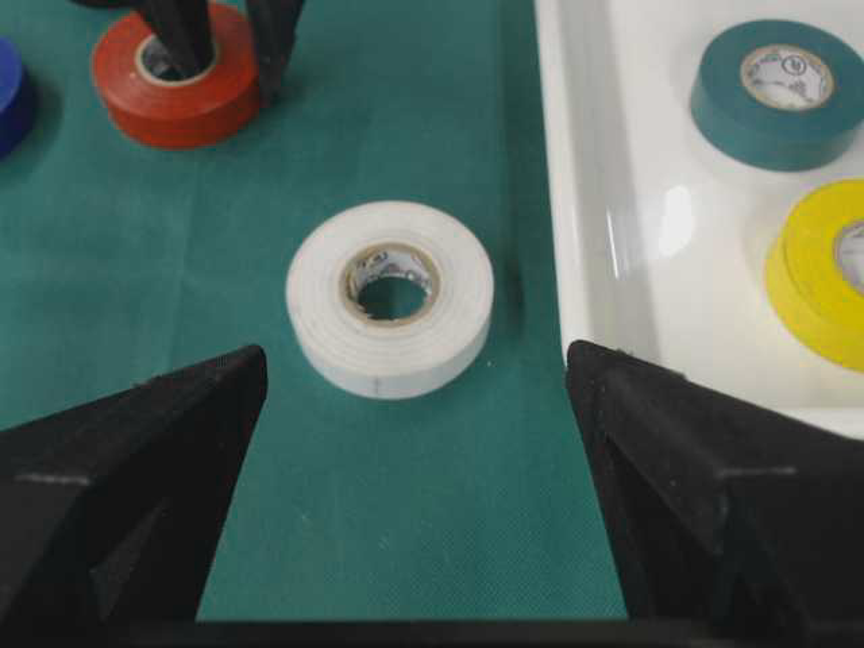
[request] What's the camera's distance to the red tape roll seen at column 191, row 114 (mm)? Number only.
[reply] 360
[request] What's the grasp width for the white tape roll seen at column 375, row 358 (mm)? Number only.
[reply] 73
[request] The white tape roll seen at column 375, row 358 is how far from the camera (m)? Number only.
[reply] 0.302
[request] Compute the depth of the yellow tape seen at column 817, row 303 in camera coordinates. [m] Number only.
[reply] 0.309
